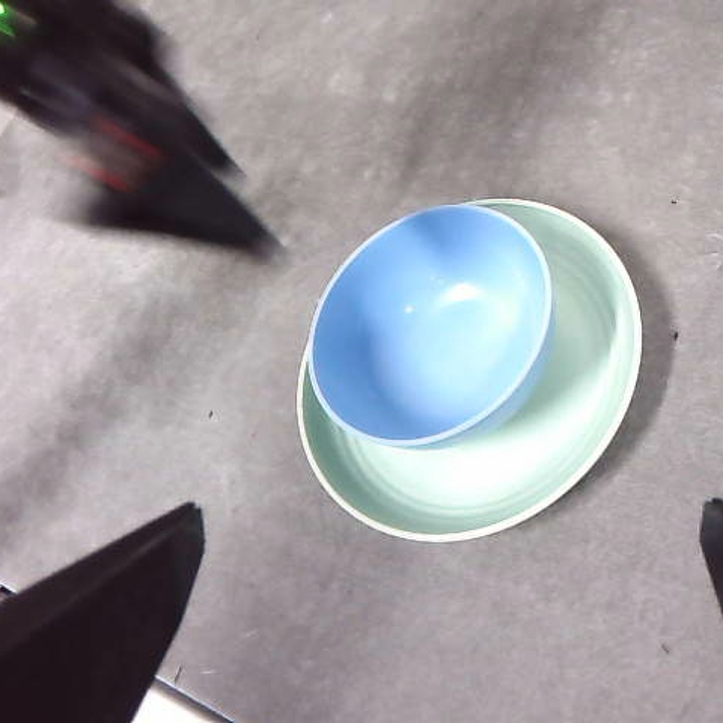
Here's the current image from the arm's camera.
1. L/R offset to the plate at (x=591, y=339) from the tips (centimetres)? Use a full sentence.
Centering the tool tip on the plate at (x=591, y=339) calls for a sideways translation of 7.5 centimetres to the right.
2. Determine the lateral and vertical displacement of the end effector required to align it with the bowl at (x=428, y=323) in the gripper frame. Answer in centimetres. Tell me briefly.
You'd move 1.4 centimetres to the left and 5.5 centimetres down.
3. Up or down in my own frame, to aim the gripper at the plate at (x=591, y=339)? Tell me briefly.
It's down in the gripper's frame.
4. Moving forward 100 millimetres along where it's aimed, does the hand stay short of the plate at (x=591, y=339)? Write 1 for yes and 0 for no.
1
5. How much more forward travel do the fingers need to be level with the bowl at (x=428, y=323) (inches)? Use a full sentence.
Only counting the approach direction, the bowl at (x=428, y=323) is forward of the fingertip plane by 11.2 inches.
